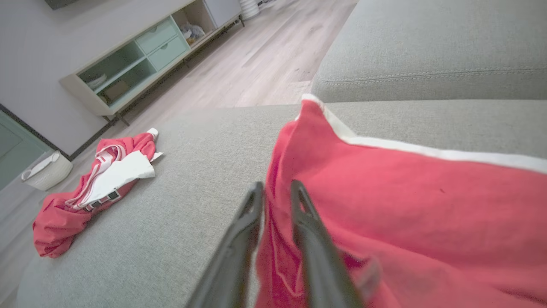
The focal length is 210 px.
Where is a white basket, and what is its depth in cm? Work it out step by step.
Pixel: (45, 171)
Edges: (40, 162), (55, 185)
Apparent size = √((55 − 40)² + (185 − 162)²) = 27 px
Real size ≈ 19.2 cm
Distance from the camera = focal length × real size ÷ apparent size = 210 × 19.2 ÷ 27 = 149.3 cm
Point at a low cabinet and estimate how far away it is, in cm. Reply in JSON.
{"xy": [128, 64], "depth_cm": 190.0}
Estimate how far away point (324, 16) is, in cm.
183.4
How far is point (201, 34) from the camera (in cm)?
238.6
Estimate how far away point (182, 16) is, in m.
2.323
